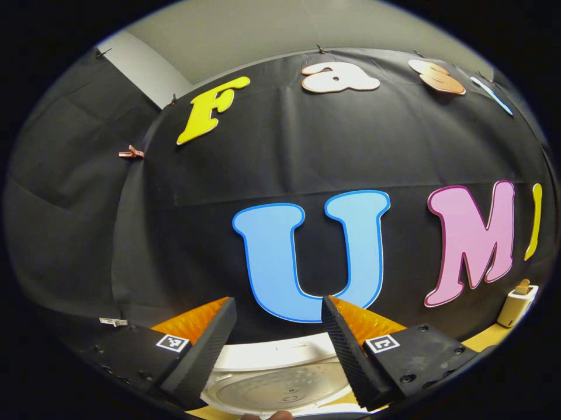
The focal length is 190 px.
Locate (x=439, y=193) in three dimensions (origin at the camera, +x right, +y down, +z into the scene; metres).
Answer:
(0.333, -0.041, 0.287)

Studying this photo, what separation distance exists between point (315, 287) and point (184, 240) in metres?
0.350

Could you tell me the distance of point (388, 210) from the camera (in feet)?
1.060

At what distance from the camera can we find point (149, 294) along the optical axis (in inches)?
16.60

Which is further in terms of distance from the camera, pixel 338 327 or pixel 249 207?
pixel 249 207

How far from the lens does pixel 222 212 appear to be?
0.422 meters

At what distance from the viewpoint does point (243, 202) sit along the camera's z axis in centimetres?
41.1

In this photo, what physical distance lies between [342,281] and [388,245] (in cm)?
11.8

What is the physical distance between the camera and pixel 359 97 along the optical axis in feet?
1.298

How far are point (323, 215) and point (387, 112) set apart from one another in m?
0.353

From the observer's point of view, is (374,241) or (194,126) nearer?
(374,241)

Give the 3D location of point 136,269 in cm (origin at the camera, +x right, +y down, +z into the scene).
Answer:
(-45.7, 21.0, 43.4)

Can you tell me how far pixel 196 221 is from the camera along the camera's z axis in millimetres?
440

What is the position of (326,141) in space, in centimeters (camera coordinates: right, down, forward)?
(10.6, -17.8, 39.2)

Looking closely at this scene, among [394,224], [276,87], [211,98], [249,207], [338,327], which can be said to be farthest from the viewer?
[211,98]

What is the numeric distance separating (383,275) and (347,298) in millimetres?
87

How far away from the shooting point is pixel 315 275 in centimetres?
33.7

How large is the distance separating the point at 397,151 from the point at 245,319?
22.24 inches

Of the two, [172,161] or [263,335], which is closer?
[263,335]

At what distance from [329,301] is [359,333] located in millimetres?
51

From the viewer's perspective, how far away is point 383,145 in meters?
0.349

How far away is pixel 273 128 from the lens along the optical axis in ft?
1.445

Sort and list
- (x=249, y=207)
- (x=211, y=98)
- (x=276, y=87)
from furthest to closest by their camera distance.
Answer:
(x=211, y=98), (x=276, y=87), (x=249, y=207)
